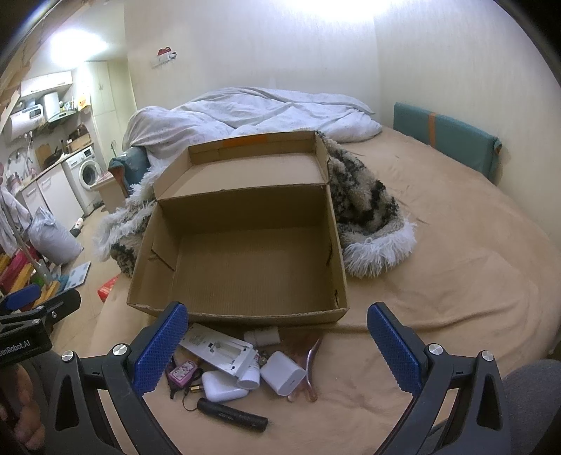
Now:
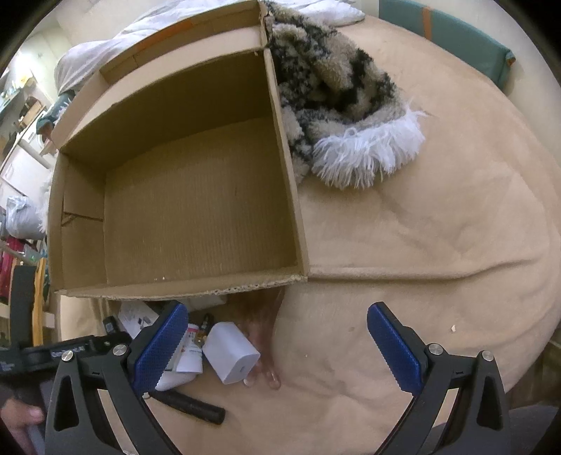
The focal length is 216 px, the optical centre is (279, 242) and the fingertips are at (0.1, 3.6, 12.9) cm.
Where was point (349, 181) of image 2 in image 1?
[365, 272]
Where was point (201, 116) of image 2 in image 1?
[274, 218]
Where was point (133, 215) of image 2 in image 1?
[206, 274]
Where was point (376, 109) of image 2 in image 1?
[385, 224]
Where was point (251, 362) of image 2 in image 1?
[299, 376]
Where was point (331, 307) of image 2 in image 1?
[353, 347]
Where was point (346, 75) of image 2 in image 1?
[367, 200]
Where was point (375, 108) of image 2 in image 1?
[384, 223]
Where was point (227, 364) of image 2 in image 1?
[281, 378]
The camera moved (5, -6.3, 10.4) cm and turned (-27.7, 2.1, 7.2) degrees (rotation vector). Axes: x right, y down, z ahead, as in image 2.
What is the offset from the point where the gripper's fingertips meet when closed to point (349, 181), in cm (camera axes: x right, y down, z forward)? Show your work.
Match in image 1: (365, 272)
Lens distortion: too large to triangulate
Estimated depth ≈ 19.8 cm
Right of the camera ≈ 6.9 cm
Down from the camera ≈ -6.0 cm
Offset = (right, down, depth) - fingertips = (6.9, -6.0, 19.8) - (0.1, 3.6, 12.9) = (6.8, -9.6, 6.9) cm
Between the fingers? no
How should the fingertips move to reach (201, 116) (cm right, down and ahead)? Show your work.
Match in image 1: (274, 218)
Lens distortion: too large to triangulate
Estimated depth ≈ 19.8 cm
Right of the camera ≈ -8.5 cm
Down from the camera ≈ -13.9 cm
Offset = (right, down, depth) - fingertips = (-8.5, -13.9, 19.8) - (0.1, 3.6, 12.9) = (-8.6, -17.5, 6.9) cm
Between the fingers? no
